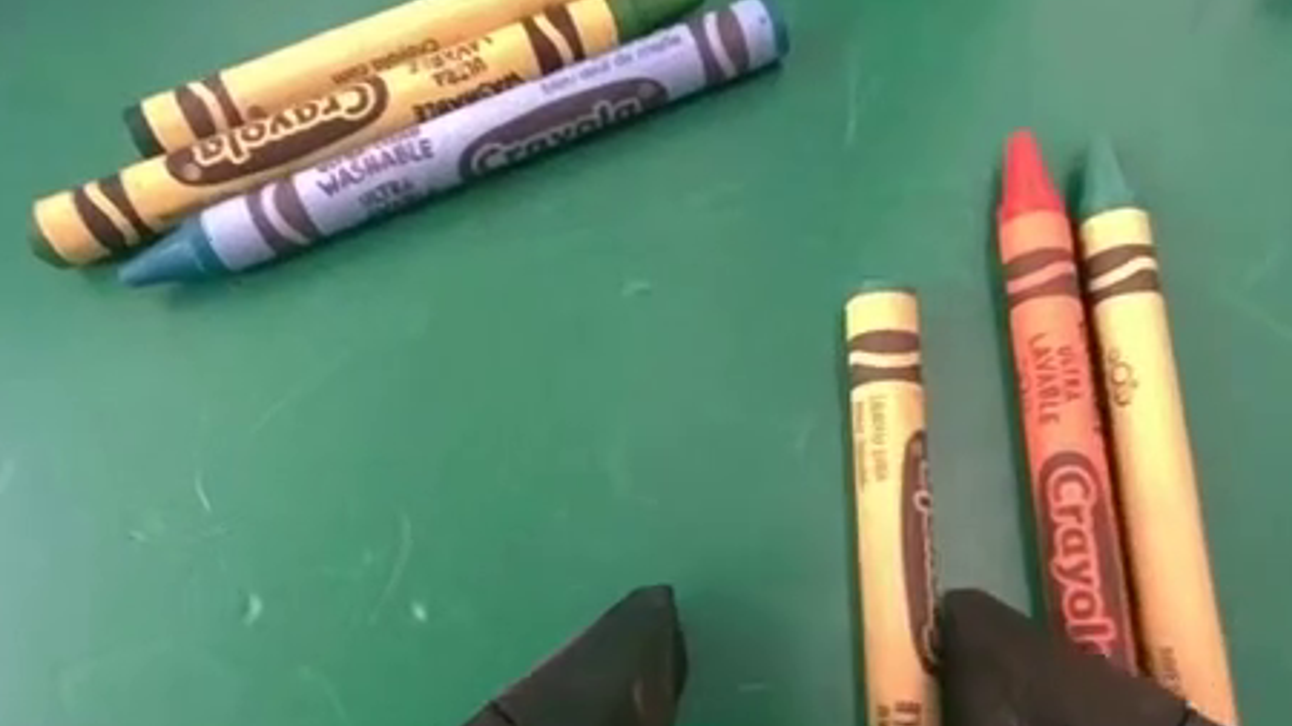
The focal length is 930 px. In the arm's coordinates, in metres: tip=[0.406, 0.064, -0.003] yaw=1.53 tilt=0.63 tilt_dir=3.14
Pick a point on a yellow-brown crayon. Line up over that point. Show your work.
Yellow-brown crayon: pixel (888, 575)
Where the gripper would land: (808, 630)
Error right in the picture: about 0.009 m
Error up in the picture: about 0.006 m
Picture right, in the arm's axes = (cos(yaw), sin(yaw)) = (cos(1.53), sin(1.53)) = (0.041, 0.999)
Picture up, in the arm's axes = (-sin(yaw), cos(yaw)) = (-0.999, 0.041)
Move = error right * picture right + error up * picture up = 0.009 * (0.041, 0.999) + 0.006 * (-0.999, 0.041) = (-0.006, 0.009) m
New position = tip + move = (0.406, 0.064) + (-0.006, 0.009) = (0.400, 0.073) m
Distance to move = sqrt((-0.006)^2 + 0.009^2) = 0.011 m
Lined up to begin with (within 0.02 m)? 0.011 < 0.02, so yes
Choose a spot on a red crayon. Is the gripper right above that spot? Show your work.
Red crayon: pixel (1058, 431)
Where the gripper would land: (808, 630)
Error right in the picture: about 0.029 m
Error up in the picture: about 0.022 m
Picture right, in the arm's axes = (cos(yaw), sin(yaw)) = (cos(1.53), sin(1.53)) = (0.041, 0.999)
Picture up, in the arm's axes = (-sin(yaw), cos(yaw)) = (-0.999, 0.041)
Move = error right * picture right + error up * picture up = 0.029 * (0.041, 0.999) + 0.022 * (-0.999, 0.041) = (-0.021, 0.030) m
New position = tip + move = (0.406, 0.064) + (-0.021, 0.030) = (0.385, 0.094) m
Distance to move = sqrt((-0.021)^2 + 0.030^2) = 0.037 m
Lined up (within 0.02 m)? 0.037 >= 0.02, so no
